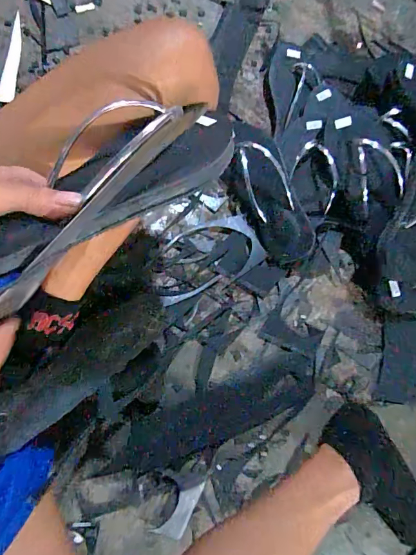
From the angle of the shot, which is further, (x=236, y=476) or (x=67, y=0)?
(x=67, y=0)

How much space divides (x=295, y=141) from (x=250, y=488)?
0.507m

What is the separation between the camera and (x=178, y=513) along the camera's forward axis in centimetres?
51.0

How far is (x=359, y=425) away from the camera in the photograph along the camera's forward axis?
0.572m

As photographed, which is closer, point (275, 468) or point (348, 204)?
point (275, 468)

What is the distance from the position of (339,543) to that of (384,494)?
0.291 ft

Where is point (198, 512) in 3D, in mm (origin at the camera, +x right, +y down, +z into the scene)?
(-15, 302, 512)

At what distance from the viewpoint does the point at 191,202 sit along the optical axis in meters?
0.605

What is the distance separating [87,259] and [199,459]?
1.026 feet

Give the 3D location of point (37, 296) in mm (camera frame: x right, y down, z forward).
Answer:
(-193, 22, 409)

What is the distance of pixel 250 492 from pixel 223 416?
0.326ft

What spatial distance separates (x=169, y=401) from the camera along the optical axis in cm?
53.4

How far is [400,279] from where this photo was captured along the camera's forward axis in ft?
1.977

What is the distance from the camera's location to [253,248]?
601 mm

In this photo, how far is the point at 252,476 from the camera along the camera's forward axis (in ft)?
1.764

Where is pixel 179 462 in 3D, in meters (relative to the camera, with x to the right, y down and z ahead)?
(-0.040, 0.247, 0.524)

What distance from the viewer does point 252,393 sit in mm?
561

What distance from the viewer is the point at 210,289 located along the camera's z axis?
57.8cm

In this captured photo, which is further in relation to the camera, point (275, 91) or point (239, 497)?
point (275, 91)

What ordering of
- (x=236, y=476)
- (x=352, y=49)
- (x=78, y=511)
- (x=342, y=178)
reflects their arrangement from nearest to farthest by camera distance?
1. (x=78, y=511)
2. (x=236, y=476)
3. (x=342, y=178)
4. (x=352, y=49)

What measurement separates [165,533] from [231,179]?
0.498 m

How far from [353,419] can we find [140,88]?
515 millimetres

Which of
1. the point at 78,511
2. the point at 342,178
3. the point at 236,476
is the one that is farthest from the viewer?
the point at 342,178
